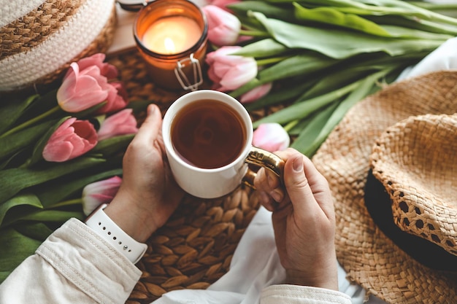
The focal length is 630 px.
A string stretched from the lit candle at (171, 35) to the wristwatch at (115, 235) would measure 23.5 centimeters.
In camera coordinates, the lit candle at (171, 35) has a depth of 71.2 centimeters.
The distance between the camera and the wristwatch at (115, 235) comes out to 63.2 centimeters.
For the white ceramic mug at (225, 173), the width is 9.1 centimeters.
